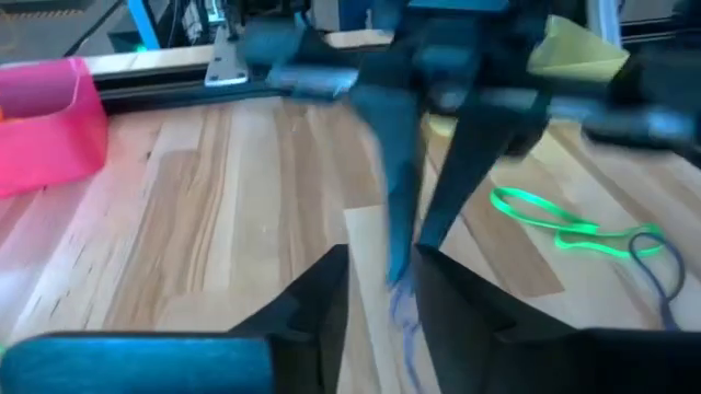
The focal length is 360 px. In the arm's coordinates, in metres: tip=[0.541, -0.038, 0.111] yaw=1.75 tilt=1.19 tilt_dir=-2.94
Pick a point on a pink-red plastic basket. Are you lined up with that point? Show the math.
Pink-red plastic basket: at (55, 138)
Going straight down, the gripper lands: below the image
Gap right in the image ≈ -0.262 m
Gap up in the image ≈ 0.183 m
Image right, in the arm's axes = (cos(yaw), sin(yaw)) = (cos(1.75), sin(1.75)) = (-0.178, 0.984)
Image up, in the arm's axes = (-sin(yaw), cos(yaw)) = (-0.984, -0.178)
Move = gap right × image right + gap up × image up = -0.262 × (-0.178, 0.984) + 0.183 × (-0.984, -0.178) = (-0.133, -0.290) m
Target = tip + move = (0.541, -0.038) + (-0.133, -0.290) = (0.408, -0.328) m
Distance to move = √((-0.133)² + (-0.290)²) = 0.319 m
Lined up (within 0.02 m)? 0.319 ≥ 0.02, so no
